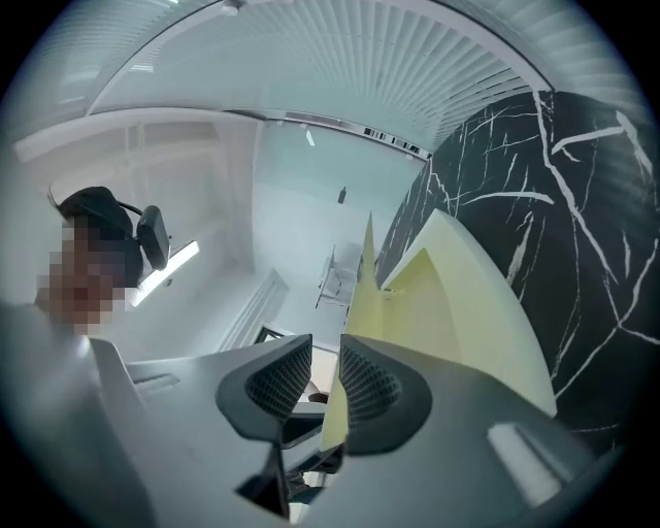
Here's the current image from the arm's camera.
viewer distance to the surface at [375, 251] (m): 2.57
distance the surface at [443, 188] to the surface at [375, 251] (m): 2.32
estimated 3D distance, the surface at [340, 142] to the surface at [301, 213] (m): 1.20
